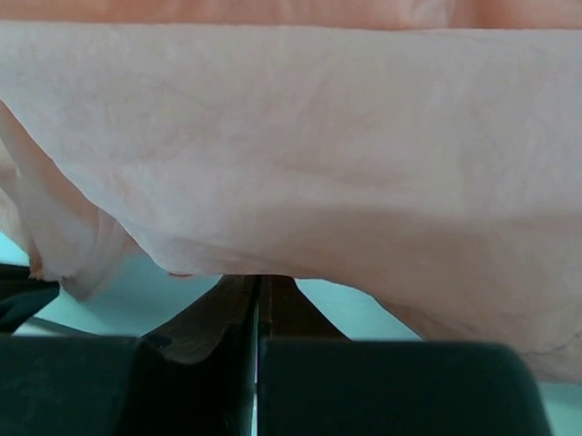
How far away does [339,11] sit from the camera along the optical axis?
14.9cm

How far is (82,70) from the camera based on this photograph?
0.500ft

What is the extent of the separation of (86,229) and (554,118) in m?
0.217

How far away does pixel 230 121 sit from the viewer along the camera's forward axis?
0.493 ft

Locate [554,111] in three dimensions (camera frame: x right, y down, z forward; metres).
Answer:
(0.080, -0.032, 0.140)

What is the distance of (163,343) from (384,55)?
113mm

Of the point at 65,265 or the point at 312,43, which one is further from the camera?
the point at 65,265

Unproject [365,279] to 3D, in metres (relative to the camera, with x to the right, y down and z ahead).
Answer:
(0.025, 0.021, 0.160)

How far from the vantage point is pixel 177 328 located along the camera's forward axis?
8.3cm

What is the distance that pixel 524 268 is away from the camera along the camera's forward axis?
152 mm

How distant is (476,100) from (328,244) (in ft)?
0.211

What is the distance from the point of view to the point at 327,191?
0.490 ft

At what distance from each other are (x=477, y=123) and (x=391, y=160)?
1.13 inches

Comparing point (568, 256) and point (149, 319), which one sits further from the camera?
point (149, 319)

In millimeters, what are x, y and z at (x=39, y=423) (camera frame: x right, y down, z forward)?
(-16, 13, 30)

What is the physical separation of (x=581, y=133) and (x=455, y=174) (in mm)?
38

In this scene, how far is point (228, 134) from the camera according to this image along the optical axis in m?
0.151

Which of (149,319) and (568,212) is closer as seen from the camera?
(568,212)

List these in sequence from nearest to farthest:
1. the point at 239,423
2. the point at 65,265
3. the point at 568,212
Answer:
the point at 239,423 → the point at 568,212 → the point at 65,265

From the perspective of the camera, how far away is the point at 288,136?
14.9 centimetres

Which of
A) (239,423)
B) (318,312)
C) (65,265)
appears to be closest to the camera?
(239,423)

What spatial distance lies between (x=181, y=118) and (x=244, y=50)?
0.101ft

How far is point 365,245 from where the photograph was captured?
0.154m
